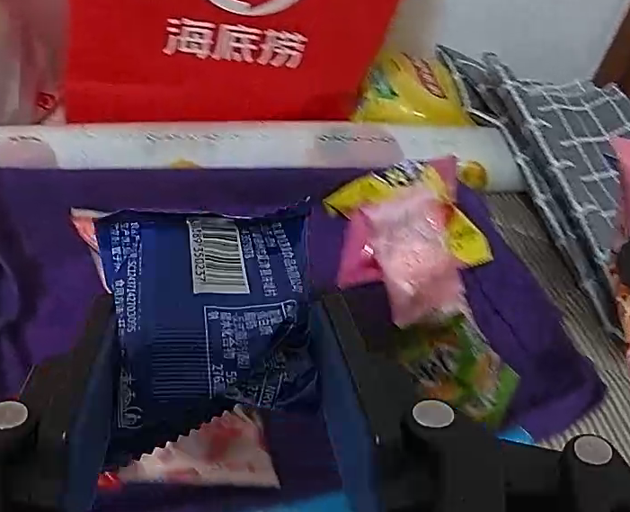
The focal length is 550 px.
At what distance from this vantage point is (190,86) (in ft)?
1.19

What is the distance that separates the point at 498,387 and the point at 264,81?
255 mm

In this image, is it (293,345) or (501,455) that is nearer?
(501,455)

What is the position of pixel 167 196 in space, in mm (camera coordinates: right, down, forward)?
(-88, -35, 322)

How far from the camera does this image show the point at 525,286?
0.35 meters

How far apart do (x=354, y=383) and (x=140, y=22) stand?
304 millimetres

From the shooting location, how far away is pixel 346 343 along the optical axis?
0.10 metres

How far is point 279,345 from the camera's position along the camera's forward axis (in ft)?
0.37

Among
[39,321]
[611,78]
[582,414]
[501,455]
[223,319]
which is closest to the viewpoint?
[501,455]

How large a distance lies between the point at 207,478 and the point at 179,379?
13.9cm

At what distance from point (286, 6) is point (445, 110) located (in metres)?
0.21

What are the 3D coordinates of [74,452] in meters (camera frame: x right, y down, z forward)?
(-0.033, 0.029, 0.070)

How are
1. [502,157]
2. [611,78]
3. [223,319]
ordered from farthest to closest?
[611,78]
[502,157]
[223,319]

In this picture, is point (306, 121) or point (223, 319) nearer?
point (223, 319)

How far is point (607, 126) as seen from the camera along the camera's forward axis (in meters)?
0.56

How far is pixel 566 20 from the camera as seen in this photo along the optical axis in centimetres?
59.1

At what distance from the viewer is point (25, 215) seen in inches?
10.98

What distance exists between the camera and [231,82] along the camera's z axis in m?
0.37

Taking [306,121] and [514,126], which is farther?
[514,126]

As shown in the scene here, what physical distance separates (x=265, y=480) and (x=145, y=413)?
145mm

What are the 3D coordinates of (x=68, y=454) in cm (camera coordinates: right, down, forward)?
(-3.3, 2.9, 6.9)

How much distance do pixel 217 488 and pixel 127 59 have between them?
26.7 centimetres

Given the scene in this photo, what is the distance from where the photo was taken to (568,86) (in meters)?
0.57
